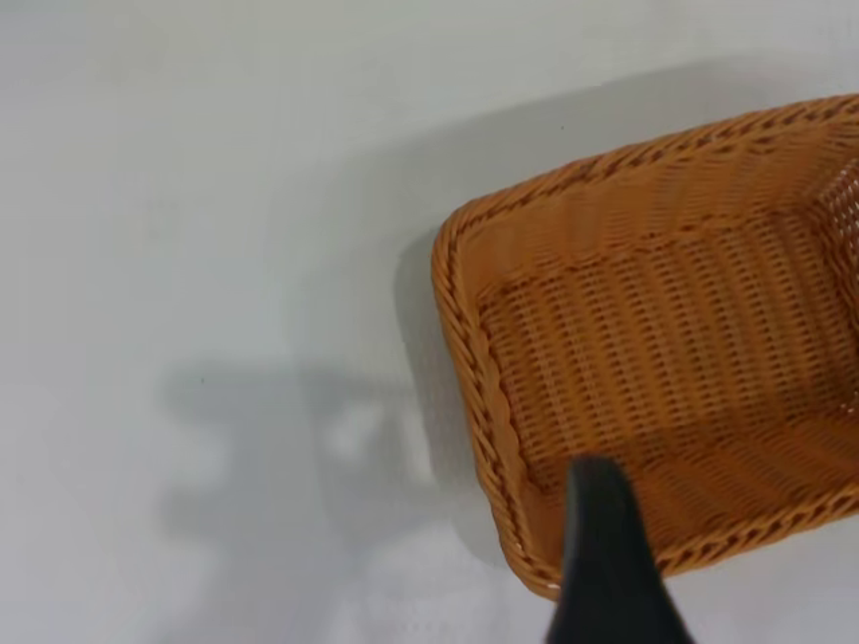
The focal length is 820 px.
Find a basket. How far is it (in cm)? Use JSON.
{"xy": [463, 336], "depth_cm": 40.2}
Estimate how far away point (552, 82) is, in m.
0.52
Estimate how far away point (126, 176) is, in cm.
47.4
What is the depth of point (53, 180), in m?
0.47
